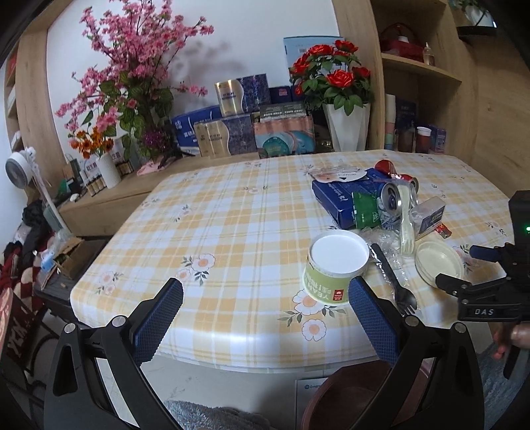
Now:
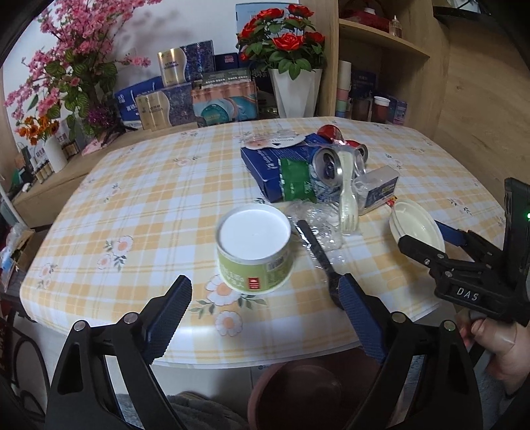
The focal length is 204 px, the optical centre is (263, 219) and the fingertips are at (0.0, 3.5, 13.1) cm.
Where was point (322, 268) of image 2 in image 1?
[391, 283]
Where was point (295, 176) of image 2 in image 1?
[365, 207]
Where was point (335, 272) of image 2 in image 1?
[400, 286]
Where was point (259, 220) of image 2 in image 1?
[343, 243]
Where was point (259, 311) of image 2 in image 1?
[340, 319]
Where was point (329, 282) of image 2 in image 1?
[396, 294]
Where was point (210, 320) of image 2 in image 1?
[297, 327]
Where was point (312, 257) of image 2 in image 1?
[383, 273]
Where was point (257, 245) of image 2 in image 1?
[344, 263]
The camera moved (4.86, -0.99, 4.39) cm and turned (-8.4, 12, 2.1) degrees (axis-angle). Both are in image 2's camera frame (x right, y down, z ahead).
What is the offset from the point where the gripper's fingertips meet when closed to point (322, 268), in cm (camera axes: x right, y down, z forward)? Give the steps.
Match in image 1: (391, 283)
Lens distortion: too large to triangulate
Estimated depth ≈ 21.2 cm
Right of the camera ≈ 6.5 cm
Down from the camera ≈ 5.4 cm
Offset = (right, down, depth) − fingertips = (6.5, 5.4, 21.2) − (0.0, 3.5, 13.1) = (6.5, 1.9, 8.1) cm
Would closing now pinch that exact spot? no
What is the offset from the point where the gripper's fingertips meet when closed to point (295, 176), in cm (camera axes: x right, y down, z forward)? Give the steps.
Match in image 1: (365, 207)
Lens distortion: too large to triangulate
Estimated depth ≈ 24.9 cm
Right of the camera ≈ 4.0 cm
Down from the camera ≈ -5.4 cm
Offset = (right, down, depth) − fingertips = (4.0, -5.4, 24.9) − (0.0, 3.5, 13.1) = (4.0, -8.9, 11.8) cm
Would closing now pinch that exact spot? no
